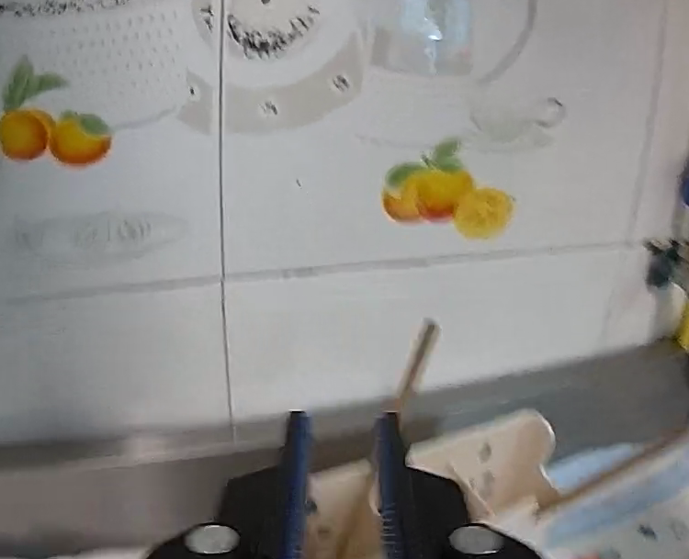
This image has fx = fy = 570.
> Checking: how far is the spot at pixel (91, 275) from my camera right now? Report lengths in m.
Maybe 0.307 m.
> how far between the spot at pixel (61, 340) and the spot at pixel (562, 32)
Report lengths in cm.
Estimated: 38.1 cm.
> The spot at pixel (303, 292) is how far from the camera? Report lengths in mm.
It's about 359 mm away.
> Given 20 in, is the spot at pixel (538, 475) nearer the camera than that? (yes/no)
Yes
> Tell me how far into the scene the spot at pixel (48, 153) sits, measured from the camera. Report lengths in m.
Estimated at 0.270 m.
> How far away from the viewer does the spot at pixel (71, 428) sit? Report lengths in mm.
Somewhere near 344 mm.
